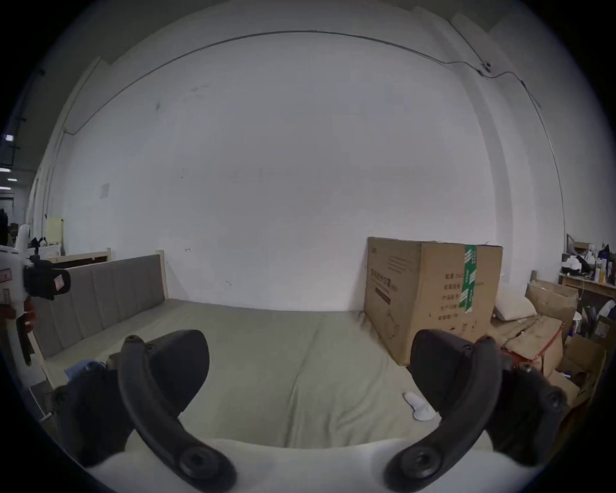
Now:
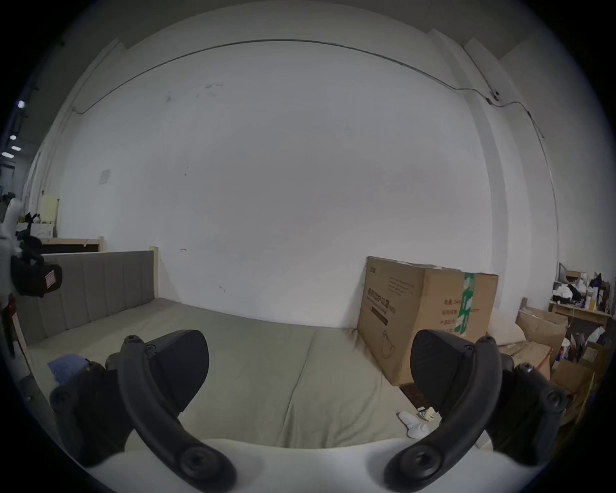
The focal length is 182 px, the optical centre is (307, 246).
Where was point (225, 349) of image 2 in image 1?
[233, 340]
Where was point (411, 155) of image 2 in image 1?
[403, 131]
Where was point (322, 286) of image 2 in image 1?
[324, 271]
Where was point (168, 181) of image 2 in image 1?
[166, 186]
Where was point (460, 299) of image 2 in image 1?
[463, 273]
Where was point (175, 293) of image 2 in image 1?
[183, 292]
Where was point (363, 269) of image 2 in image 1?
[364, 250]
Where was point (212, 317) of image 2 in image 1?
[221, 311]
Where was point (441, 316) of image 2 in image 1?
[443, 291]
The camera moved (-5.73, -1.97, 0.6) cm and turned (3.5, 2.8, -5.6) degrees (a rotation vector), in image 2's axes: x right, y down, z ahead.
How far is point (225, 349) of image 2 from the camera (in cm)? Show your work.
Match in image 1: (233, 340)
Lens distortion: too large to triangulate
Depth ≈ 69.2 cm
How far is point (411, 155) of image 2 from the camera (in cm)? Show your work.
Match in image 1: (403, 131)
Lens distortion: too large to triangulate
Depth ≈ 114.7 cm
